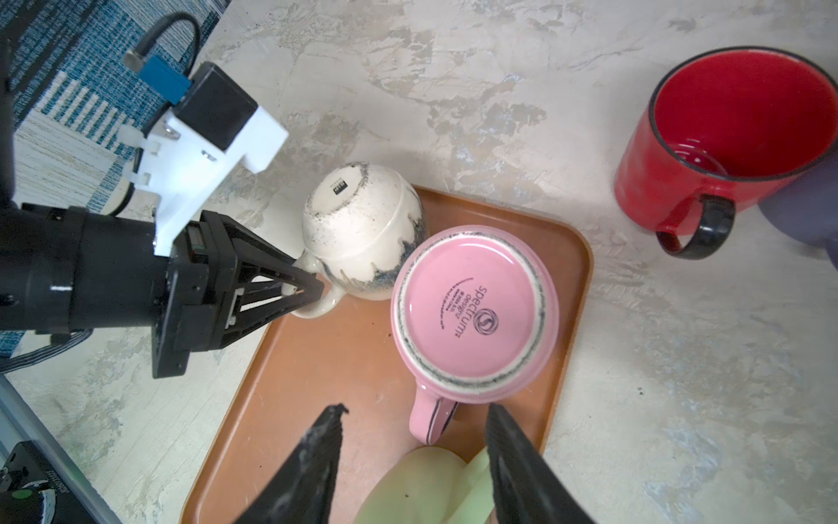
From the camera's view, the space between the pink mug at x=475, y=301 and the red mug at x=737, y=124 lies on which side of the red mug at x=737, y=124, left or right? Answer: left
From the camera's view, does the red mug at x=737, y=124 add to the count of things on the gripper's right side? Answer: yes
